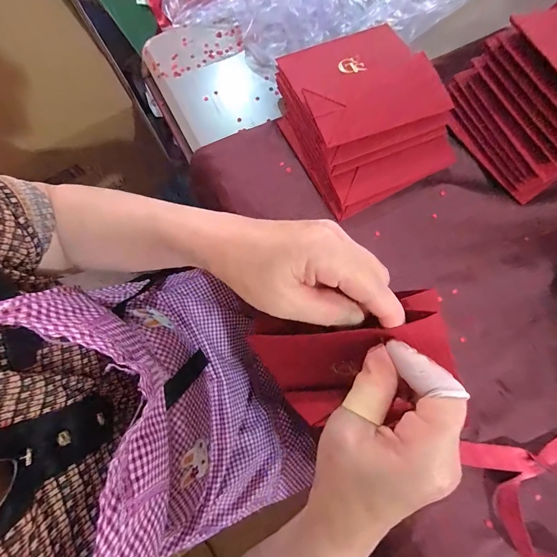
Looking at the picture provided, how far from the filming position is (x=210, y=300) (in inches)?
20.06

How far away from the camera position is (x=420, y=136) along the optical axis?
32.6 centimetres

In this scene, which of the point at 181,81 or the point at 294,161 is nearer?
the point at 294,161

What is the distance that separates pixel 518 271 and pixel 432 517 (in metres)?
0.26

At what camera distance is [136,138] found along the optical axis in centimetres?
55.8

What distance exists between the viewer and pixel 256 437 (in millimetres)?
478

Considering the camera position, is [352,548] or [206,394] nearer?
[352,548]

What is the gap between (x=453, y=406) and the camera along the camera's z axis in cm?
15.2

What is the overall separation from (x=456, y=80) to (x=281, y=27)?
21.5 cm

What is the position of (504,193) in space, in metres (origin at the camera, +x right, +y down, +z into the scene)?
(0.248, -0.093, 0.340)

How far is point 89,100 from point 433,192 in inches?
23.02

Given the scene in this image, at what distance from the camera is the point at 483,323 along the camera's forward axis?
0.32 meters

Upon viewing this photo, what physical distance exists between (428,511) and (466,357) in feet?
0.48

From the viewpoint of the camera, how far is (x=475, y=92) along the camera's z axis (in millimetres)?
338

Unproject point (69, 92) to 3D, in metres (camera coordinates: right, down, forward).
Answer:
(-0.346, -0.309, 0.515)

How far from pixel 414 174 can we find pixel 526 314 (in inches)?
7.22

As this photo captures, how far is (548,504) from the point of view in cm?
28.4

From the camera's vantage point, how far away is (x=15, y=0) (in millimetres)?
361

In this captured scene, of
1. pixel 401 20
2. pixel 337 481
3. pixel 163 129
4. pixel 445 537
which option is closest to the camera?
pixel 337 481

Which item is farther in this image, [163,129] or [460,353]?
[163,129]

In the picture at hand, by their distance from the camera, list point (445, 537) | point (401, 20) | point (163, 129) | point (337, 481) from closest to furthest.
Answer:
point (337, 481), point (445, 537), point (401, 20), point (163, 129)

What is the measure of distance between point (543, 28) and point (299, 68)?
0.23 meters

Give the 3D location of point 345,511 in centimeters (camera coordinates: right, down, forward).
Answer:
(3.5, 12.3, 16.4)
